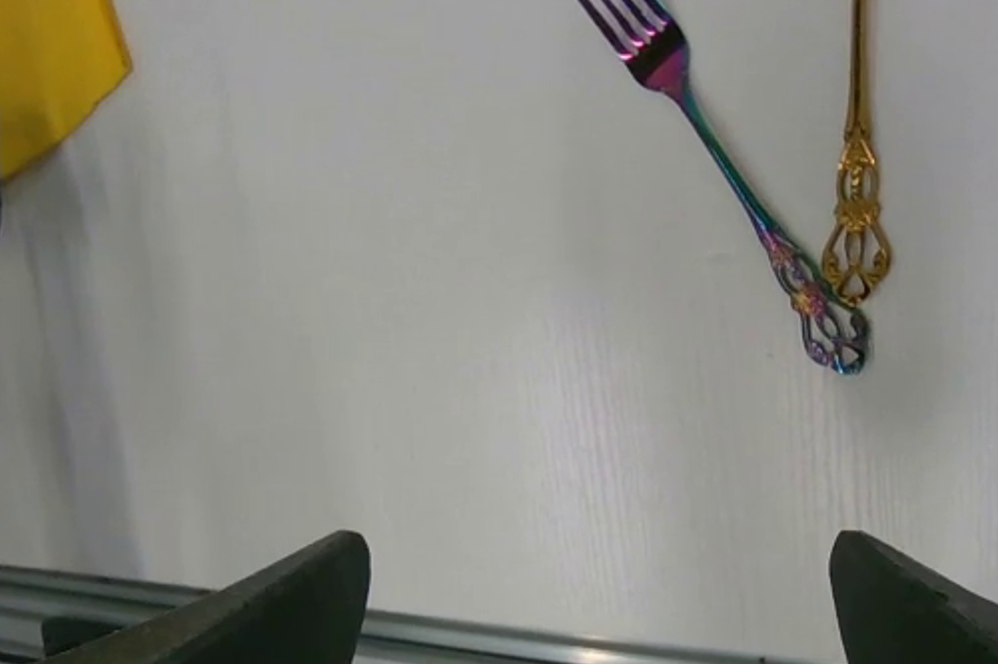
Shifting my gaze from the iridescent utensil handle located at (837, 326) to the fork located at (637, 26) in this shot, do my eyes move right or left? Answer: Left
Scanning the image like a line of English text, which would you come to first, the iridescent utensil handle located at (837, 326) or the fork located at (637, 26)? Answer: The fork
